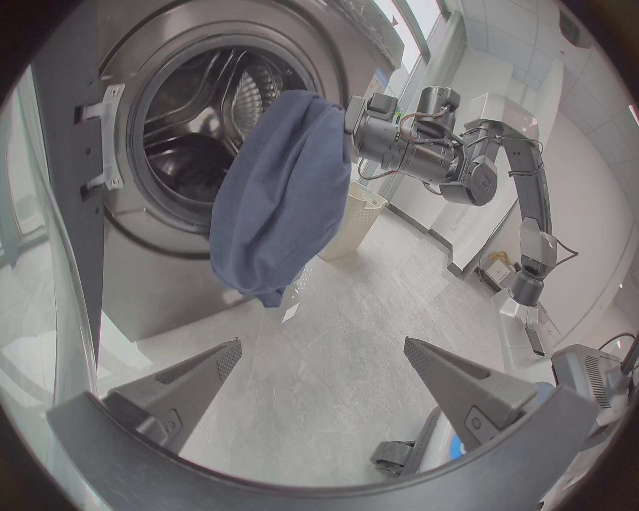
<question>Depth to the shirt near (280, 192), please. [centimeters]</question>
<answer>17.9 centimetres</answer>
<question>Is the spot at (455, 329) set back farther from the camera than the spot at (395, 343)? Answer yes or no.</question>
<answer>yes</answer>
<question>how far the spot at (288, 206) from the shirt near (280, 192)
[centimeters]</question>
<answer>1.7 centimetres</answer>
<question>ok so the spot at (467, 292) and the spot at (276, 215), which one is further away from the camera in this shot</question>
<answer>the spot at (467, 292)</answer>
